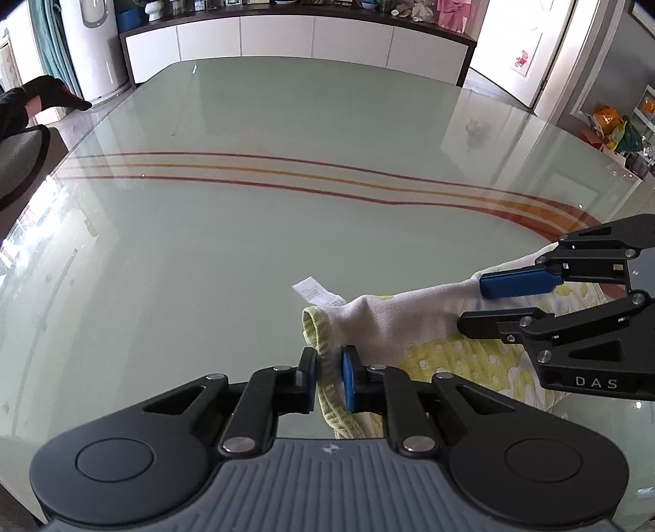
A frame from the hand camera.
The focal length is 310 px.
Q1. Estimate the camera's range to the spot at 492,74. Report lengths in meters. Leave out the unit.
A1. 1.943

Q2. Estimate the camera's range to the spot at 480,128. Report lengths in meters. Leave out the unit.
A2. 0.364

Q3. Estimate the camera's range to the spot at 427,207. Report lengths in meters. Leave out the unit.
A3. 0.259

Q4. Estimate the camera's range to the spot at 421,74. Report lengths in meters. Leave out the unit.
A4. 1.261

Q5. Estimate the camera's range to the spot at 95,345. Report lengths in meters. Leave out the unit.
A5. 0.166

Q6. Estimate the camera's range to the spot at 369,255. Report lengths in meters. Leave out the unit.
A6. 0.225

